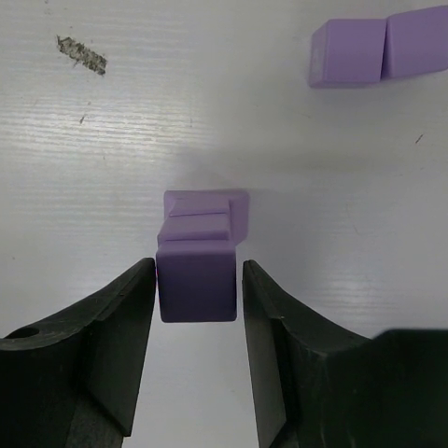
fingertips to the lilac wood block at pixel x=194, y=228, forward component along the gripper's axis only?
0.014 meters.

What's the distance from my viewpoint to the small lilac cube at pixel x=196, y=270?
0.136 meters.

